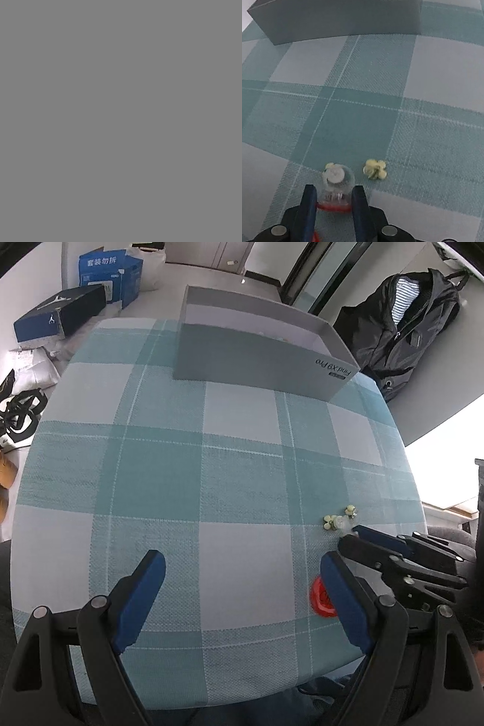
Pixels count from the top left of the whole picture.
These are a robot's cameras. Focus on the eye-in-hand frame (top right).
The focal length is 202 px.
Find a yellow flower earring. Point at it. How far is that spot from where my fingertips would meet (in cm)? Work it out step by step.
Where the fingertips would meet: pixel (337, 194), depth ≈ 12.9 cm
Yellow flower earring: pixel (375, 168), depth ≈ 12.4 cm
Ahead = object depth − fingertip depth = 12.4 − 12.9 = -0.5 cm
Right of the fingertips ≈ 2.4 cm
Down from the fingertips ≈ -1.8 cm
Total distance = √(ahead² + right² + down²) = √((-0.5)² + 2.4² + (-1.8)²) = 3.0 cm
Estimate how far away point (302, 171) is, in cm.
14.8
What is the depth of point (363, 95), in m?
0.157
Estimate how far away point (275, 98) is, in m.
0.190
